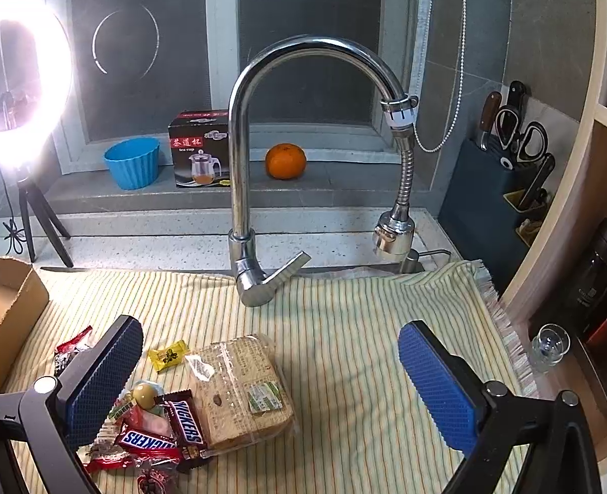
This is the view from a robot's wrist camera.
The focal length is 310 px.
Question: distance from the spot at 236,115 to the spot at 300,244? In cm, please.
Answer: About 30.0 cm, straight-line.

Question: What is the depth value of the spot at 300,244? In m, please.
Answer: It's about 0.551 m away.

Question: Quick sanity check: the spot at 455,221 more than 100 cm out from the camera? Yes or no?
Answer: no

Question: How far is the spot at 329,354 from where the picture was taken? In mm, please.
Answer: 351 mm.

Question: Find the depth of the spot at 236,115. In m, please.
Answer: 0.288 m or so.

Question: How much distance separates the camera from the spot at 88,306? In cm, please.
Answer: About 35.4 cm from the camera.

